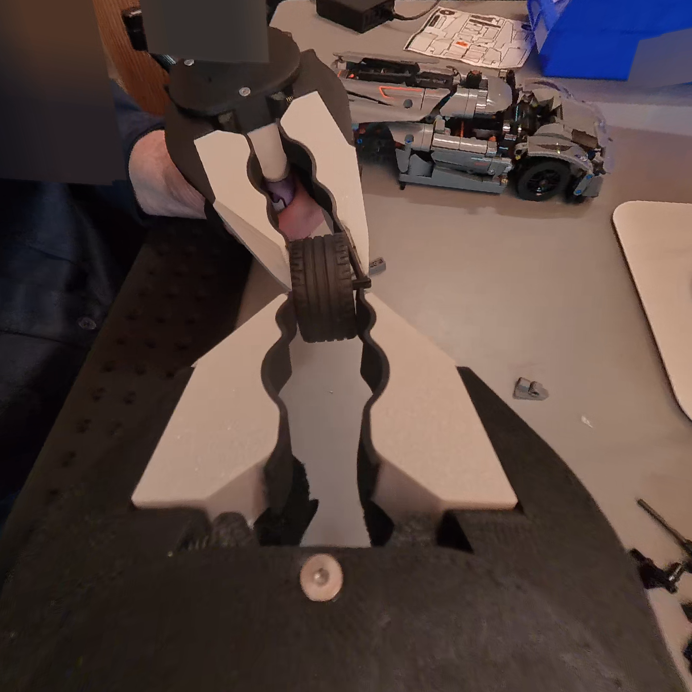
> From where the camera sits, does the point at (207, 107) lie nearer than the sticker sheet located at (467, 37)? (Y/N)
Y
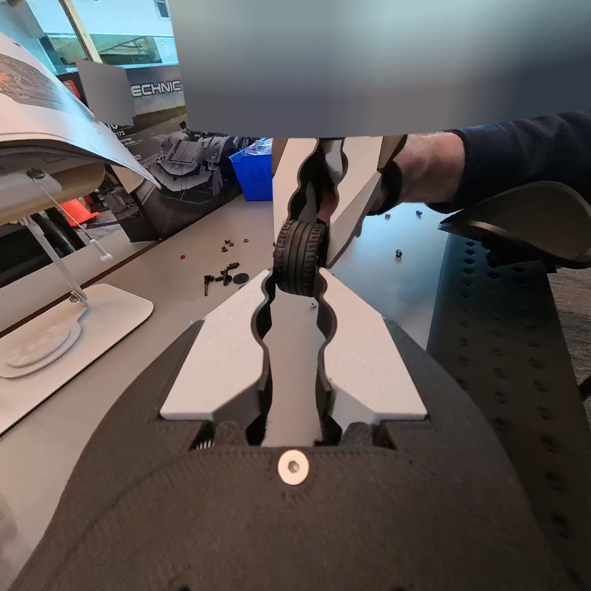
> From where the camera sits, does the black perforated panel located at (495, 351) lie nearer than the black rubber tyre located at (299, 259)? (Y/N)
N
